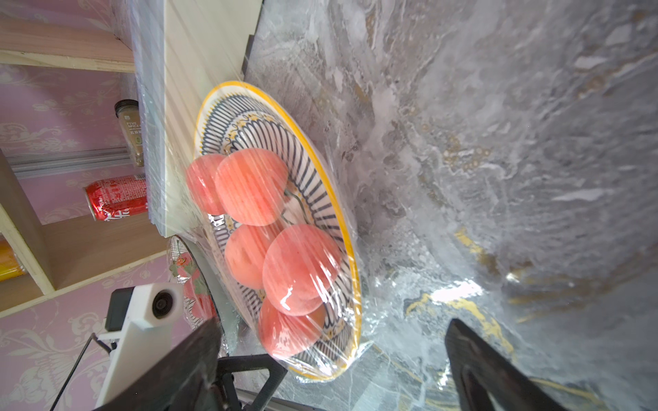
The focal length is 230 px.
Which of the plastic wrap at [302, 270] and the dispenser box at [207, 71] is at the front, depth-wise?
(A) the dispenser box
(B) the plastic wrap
B
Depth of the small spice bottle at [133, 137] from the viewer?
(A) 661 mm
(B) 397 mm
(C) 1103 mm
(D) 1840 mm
B
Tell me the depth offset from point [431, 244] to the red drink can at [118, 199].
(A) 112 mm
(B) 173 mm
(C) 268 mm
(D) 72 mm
C
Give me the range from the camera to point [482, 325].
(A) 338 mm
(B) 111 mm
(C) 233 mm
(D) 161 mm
B
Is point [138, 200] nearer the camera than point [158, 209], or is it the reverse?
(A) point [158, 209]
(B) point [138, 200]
A
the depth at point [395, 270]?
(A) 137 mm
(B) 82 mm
A
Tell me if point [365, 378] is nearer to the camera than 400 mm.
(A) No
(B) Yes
B
